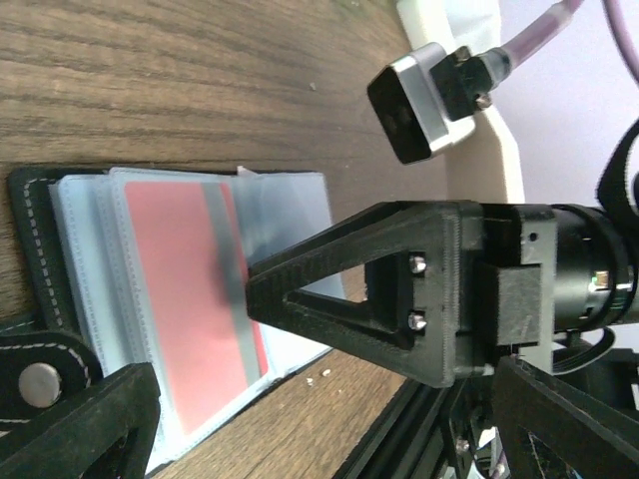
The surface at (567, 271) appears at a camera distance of 149 millimeters.
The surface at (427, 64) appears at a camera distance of 148 millimeters.
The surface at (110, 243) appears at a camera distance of 123 millimeters.
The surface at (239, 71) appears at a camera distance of 200 millimeters.
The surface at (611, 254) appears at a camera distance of 154 millimeters.
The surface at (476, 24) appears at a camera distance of 516 millimeters.
